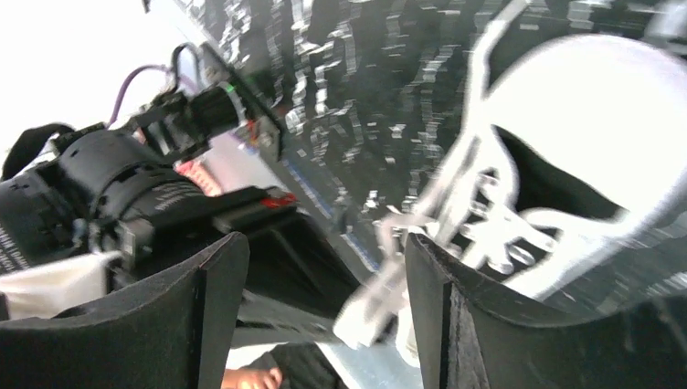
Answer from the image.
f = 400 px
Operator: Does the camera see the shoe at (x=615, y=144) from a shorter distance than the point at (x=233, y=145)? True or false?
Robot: True.
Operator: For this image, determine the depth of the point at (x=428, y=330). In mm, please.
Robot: The point at (x=428, y=330) sits about 108 millimeters away.
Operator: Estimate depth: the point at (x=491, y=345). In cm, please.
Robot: 6.5 centimeters, roughly.
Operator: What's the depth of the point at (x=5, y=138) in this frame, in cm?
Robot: Approximately 67.9 centimeters.
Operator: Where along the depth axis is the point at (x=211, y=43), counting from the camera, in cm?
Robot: Somewhere near 53.8 centimeters.
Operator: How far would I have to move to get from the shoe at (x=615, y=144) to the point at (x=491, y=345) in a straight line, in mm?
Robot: Just about 130 millimeters.
